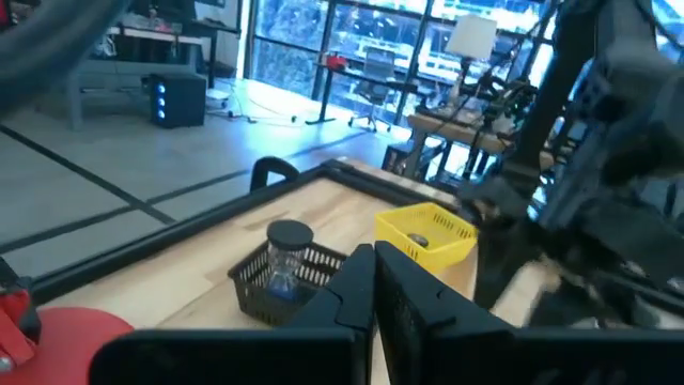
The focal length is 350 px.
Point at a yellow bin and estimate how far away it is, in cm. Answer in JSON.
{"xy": [423, 219], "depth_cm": 61.7}
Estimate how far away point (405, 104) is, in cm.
475.7
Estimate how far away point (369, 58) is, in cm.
463.7
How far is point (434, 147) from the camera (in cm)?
277.7
